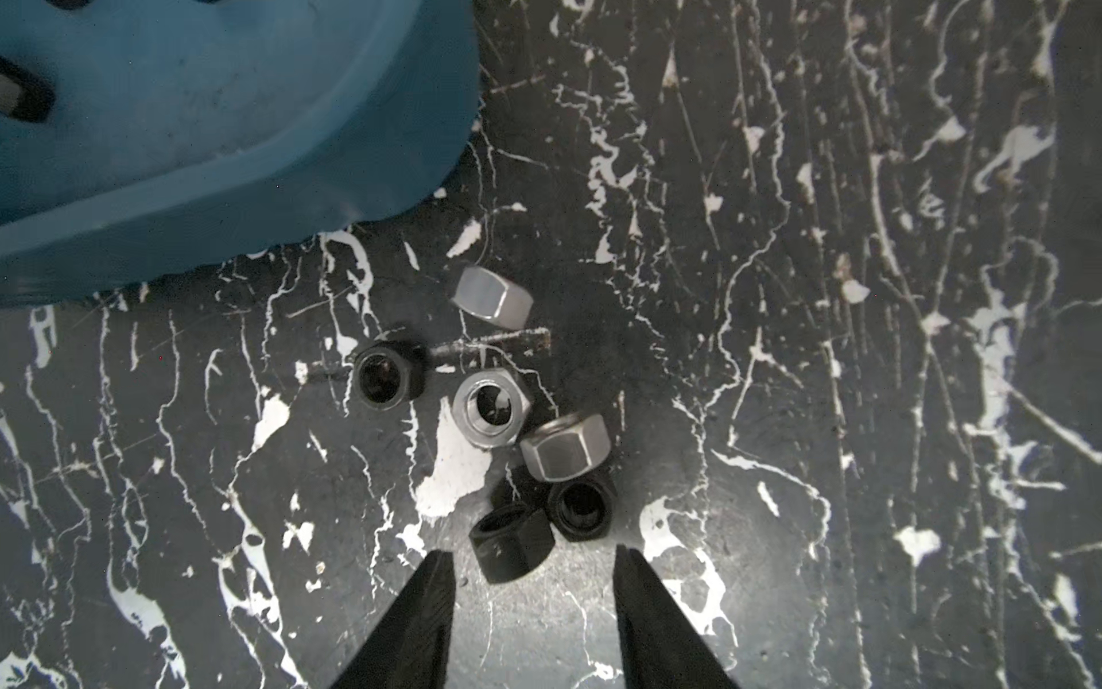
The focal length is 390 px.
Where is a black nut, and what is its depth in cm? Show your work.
Pixel: (511, 534)
Opposite edges: (475, 556), (549, 526)
Apparent size = sqrt((549 - 475)^2 + (556 - 526)^2) = 80 px
True size: about 2.3 cm
Depth = focal length * true size / apparent size = 390 * 2.3 / 80 = 11.2 cm
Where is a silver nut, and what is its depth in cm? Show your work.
Pixel: (495, 300)
Opposite edges: (458, 283), (528, 313)
Apparent size = sqrt((528 - 458)^2 + (313 - 283)^2) = 76 px
True size: about 2.2 cm
Depth = focal length * true size / apparent size = 390 * 2.2 / 76 = 11.3 cm
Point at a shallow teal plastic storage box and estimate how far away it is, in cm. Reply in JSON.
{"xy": [247, 125], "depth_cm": 14.4}
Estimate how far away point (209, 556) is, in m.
0.155
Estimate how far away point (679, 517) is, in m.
0.127
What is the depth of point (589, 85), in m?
0.127
